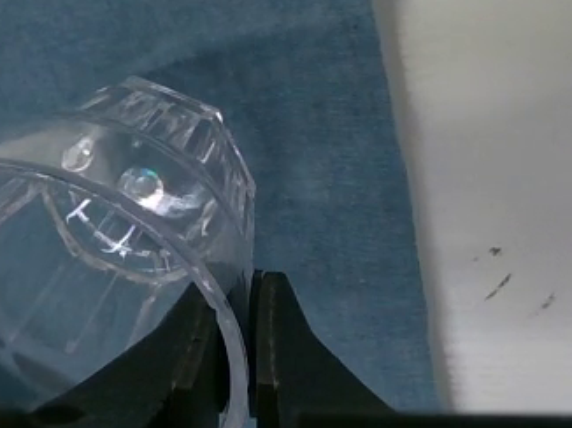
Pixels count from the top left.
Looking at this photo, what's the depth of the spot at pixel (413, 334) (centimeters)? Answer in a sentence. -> The estimated depth of the spot at pixel (413, 334) from the camera is 21.6 cm.
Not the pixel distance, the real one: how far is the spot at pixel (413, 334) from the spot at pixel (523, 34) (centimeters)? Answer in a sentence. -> distance from the spot at pixel (413, 334) to the spot at pixel (523, 34) is roughly 9.5 cm
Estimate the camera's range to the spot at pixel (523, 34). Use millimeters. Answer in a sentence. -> From the lens, the spot at pixel (523, 34) is about 186 mm away.
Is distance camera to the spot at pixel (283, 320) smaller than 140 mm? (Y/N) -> Y.
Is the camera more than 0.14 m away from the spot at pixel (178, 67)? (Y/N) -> Y.
